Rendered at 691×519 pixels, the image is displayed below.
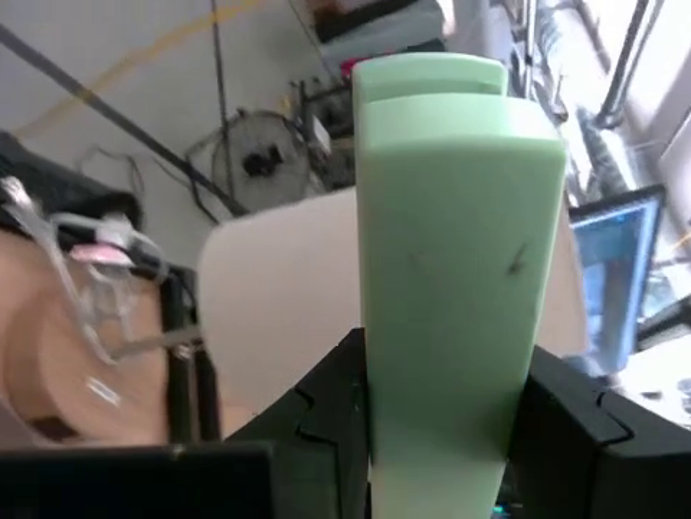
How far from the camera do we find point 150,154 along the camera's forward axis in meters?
2.25

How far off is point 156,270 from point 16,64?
5.355 feet

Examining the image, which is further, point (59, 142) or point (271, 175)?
point (271, 175)

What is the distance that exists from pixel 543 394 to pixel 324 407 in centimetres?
3.6

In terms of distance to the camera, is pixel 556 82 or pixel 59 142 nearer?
pixel 59 142

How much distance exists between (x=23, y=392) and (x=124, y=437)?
0.09 m

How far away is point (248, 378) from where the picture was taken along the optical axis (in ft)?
1.08

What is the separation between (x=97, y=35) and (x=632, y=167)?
11.961 feet

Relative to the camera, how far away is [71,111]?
1.84 m

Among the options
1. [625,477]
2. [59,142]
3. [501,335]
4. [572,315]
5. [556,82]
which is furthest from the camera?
[556,82]

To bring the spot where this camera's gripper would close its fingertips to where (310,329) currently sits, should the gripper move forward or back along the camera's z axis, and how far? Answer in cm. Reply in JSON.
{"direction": "forward", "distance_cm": 20.8}

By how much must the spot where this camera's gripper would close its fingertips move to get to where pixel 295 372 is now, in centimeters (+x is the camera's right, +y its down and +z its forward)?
(-5.4, 5.8, 21.8)

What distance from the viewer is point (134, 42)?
2.39 metres

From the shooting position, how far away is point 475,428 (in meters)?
0.09

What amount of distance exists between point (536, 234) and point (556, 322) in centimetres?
22.6

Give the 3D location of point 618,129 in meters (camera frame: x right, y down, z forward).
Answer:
(2.223, -1.065, 3.601)

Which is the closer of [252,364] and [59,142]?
[252,364]

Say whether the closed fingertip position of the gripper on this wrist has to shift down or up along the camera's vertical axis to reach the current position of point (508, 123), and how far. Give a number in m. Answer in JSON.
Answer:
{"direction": "up", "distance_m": 0.040}

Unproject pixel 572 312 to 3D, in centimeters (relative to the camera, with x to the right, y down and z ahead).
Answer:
(13.3, 3.1, 26.1)

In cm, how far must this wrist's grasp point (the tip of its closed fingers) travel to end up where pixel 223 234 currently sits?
27.1

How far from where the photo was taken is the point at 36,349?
1.194ft

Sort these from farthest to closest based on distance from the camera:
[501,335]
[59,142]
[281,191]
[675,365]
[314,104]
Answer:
[314,104]
[675,365]
[281,191]
[59,142]
[501,335]

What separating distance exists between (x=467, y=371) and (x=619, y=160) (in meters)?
4.18

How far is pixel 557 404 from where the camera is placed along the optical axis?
70 mm

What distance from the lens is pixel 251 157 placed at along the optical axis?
2598mm

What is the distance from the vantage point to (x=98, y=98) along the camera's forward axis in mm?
2013

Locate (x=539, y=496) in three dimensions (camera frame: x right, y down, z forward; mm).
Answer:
(34, 42, 78)
